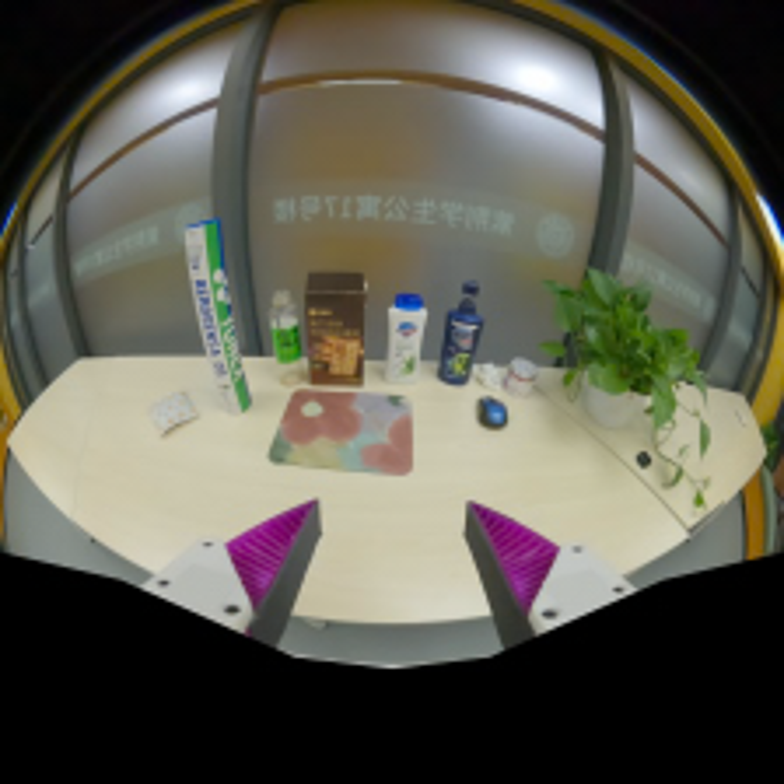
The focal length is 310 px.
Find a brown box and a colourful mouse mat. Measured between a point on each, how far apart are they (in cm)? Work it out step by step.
Brown box: at (337, 330), depth ≈ 59.0 cm
Colourful mouse mat: at (344, 432), depth ≈ 56.6 cm
Difference in the image plane ≈ 19.7 cm
Depth difference = 59.0 - 56.6 = 2.4 cm
Distance = sqrt(difference in the image plane^2 + depth difference^2) = sqrt(19.7^2 + 2.4^2) = 19.8 cm
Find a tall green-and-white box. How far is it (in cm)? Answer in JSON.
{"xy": [211, 316], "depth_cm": 44.2}
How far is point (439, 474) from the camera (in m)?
0.506
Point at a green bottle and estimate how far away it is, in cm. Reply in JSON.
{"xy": [288, 337], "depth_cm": 59.6}
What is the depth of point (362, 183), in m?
0.587
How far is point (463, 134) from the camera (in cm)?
50.0
